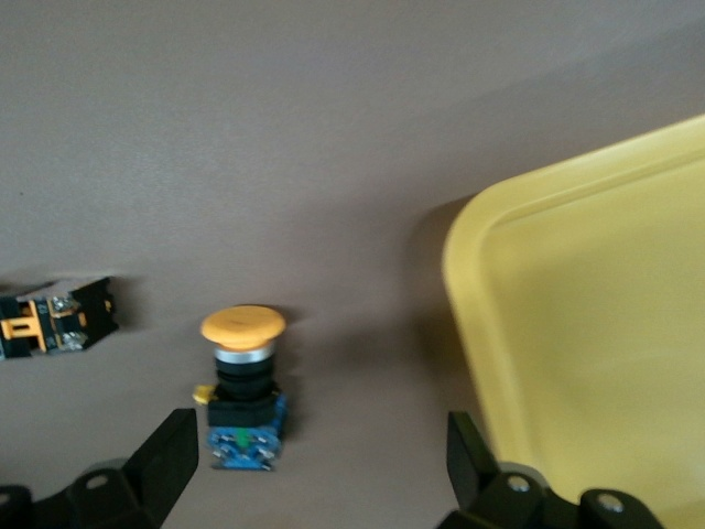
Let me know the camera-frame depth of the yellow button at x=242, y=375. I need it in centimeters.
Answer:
20.0 centimeters.
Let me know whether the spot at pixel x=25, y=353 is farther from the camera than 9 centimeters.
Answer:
Yes.
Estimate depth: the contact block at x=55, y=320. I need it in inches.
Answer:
7.4 inches.
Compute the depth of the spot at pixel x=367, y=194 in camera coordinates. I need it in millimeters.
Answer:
215 millimeters.
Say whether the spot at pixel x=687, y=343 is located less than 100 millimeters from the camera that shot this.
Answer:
No.
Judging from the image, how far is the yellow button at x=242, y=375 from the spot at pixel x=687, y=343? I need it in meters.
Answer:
0.233 meters.
